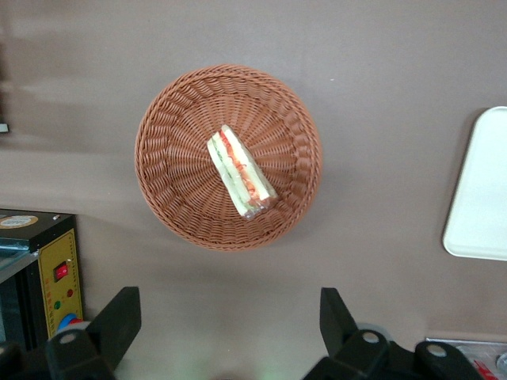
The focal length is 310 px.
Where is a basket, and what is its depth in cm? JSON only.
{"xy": [174, 150], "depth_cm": 52.0}
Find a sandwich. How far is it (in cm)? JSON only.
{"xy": [241, 172], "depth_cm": 44.2}
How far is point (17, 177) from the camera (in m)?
0.547
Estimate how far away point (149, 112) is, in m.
0.462
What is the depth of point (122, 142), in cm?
52.7
